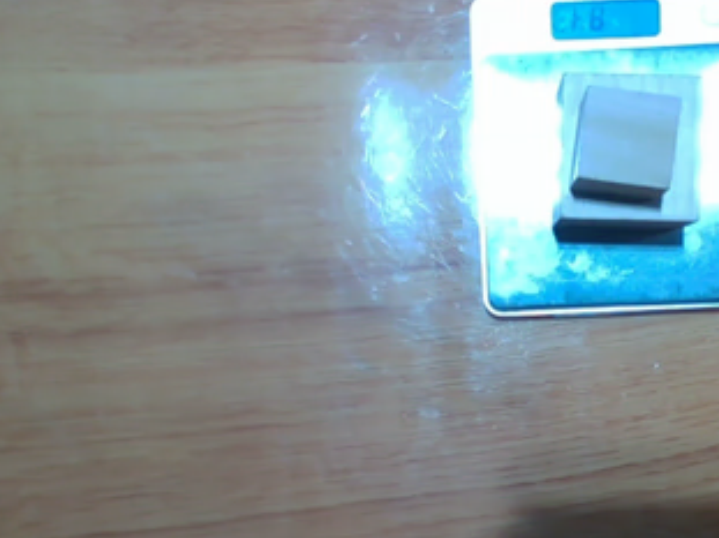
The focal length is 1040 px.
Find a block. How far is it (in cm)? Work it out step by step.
Pixel: (625, 118)
Opposite edges: (618, 200), (632, 92)
Span in pixels = sqrt((632 - 618)^2 + (200 - 92)^2) = 109 px
True span: about 3.5 cm
Depth = focal length * true span / span in pixels = 1040 * 3.5 / 109 = 33.4 cm
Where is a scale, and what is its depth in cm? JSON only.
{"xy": [549, 35], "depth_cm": 41.2}
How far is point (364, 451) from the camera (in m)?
0.426
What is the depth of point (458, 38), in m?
0.423
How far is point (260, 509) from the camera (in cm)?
42.7
